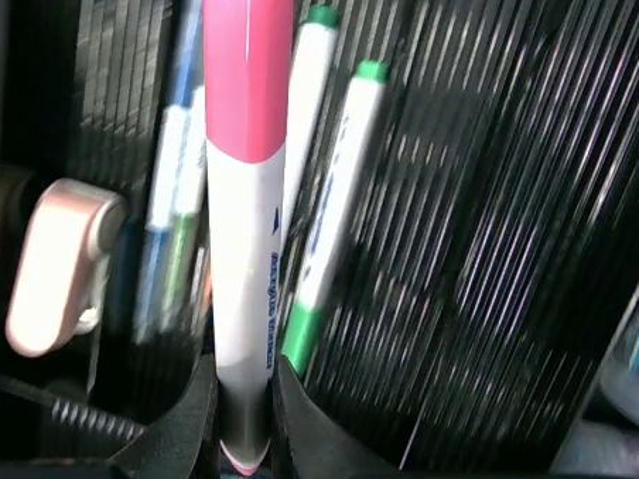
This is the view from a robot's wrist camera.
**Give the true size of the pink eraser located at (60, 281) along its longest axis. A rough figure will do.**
Best guess, 70 mm.

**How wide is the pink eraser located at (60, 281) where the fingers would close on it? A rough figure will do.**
Around 33 mm, I'd say.

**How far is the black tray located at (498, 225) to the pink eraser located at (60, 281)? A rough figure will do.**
Around 165 mm, point to point.

